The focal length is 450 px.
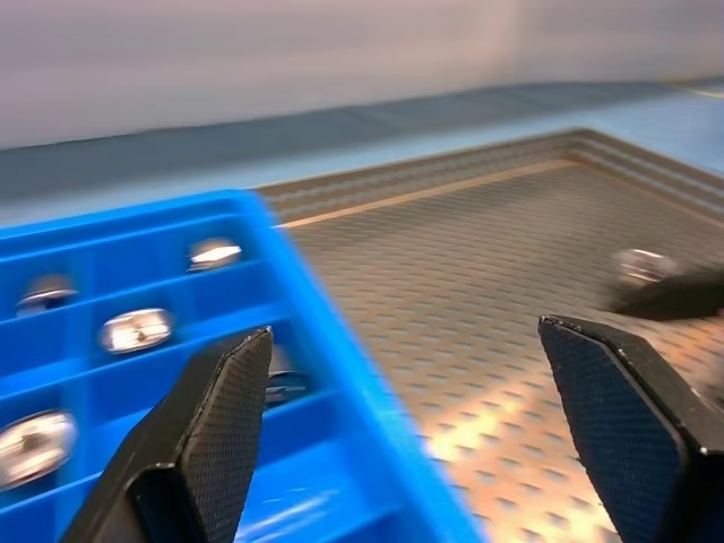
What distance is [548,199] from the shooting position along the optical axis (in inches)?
19.39

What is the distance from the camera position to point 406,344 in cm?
29.5

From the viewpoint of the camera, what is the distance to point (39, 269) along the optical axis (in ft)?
0.85

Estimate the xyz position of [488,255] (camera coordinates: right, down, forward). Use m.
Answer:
(0.111, -0.017, 0.399)

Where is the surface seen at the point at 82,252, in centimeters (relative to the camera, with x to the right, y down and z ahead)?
(-17.1, -1.3, 26.6)

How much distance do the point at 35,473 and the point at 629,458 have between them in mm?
217

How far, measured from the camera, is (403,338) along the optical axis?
0.982 ft

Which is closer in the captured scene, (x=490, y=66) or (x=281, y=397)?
(x=281, y=397)

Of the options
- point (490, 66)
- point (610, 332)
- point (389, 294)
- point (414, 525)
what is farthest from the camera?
point (490, 66)

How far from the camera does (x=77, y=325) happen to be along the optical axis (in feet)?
0.79

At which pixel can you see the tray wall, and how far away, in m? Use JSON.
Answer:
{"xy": [338, 372], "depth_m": 0.184}

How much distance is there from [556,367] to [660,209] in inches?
19.46

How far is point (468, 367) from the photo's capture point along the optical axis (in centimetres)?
28.5

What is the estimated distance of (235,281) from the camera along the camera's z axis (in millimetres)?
269

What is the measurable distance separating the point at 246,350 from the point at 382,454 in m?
0.09

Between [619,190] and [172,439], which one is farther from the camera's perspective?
[619,190]

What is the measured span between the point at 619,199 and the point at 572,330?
48.9 centimetres

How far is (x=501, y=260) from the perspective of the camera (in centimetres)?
39.3
